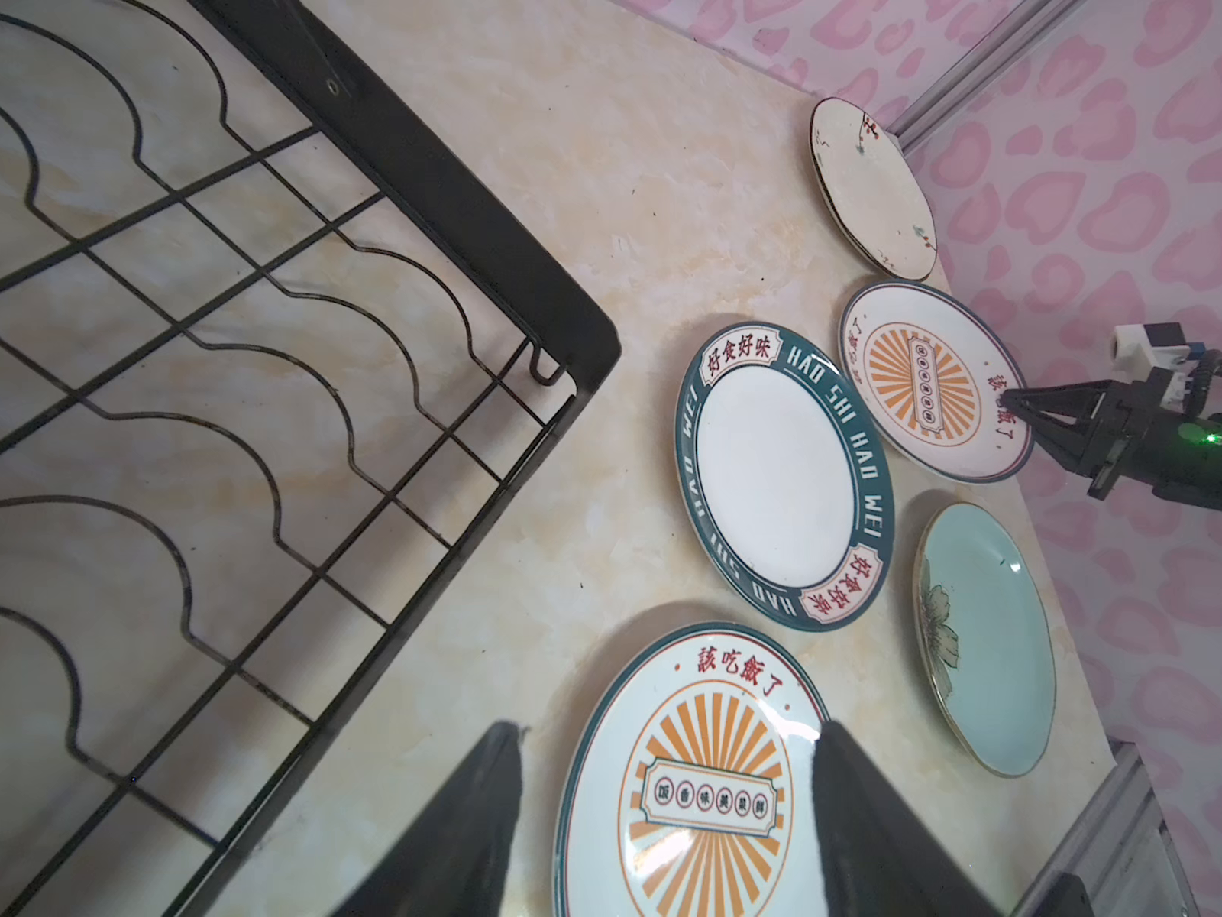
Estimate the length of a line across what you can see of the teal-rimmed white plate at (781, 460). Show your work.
Real size ≈ 19.8 cm
Opposite edges: (741, 324), (826, 629)
Size in pixels = √((826 - 741)² + (629 - 324)²) = 317 px
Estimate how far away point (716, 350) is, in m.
0.339
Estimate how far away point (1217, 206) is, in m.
0.481
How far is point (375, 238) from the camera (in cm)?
24.7
